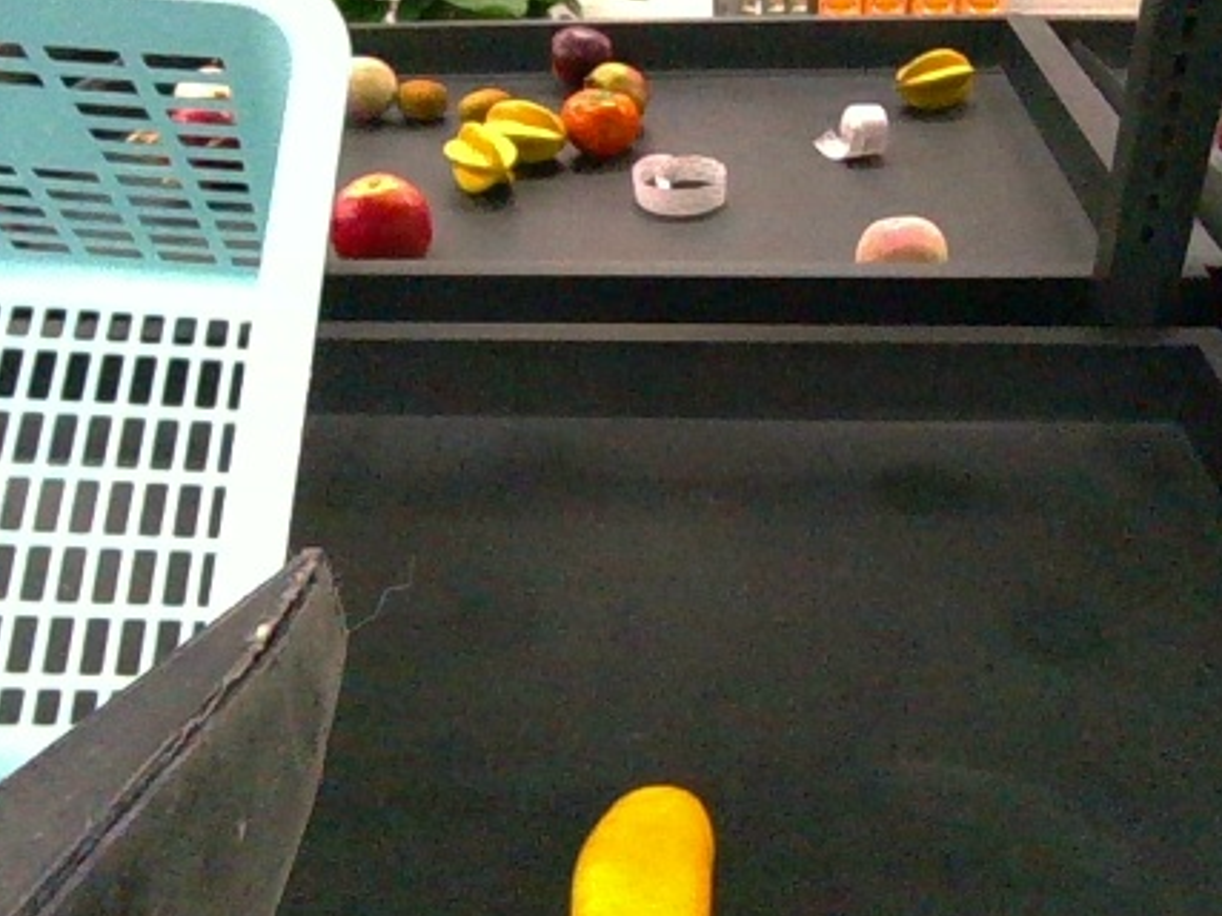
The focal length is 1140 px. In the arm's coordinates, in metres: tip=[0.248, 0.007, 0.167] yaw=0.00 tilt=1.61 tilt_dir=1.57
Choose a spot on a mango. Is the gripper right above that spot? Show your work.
Mango: at (639, 897)
Going straight down, the gripper lands: below the image
Offset right in the image ≈ -0.042 m
Offset up in the image ≈ 0.233 m
Image right, in the arm's axes = (cos(yaw), sin(yaw)) = (cos(0.00), sin(0.00)) = (1.000, 0.000)
Image up, in the arm's axes = (-sin(yaw), cos(yaw)) = (0.000, 1.000)
Move = offset right × image right + offset up × image up = -0.042 × (1.000, 0.000) + 0.233 × (0.000, 1.000) = (-0.042, 0.233) m
New position = tip + move = (0.248, 0.007) + (-0.042, 0.233) = (0.206, 0.240) m
Length of the move = √((-0.042)² + 0.233²) = 0.237 m
Lined up (within 0.02 m)? 0.237 ≥ 0.02, so no
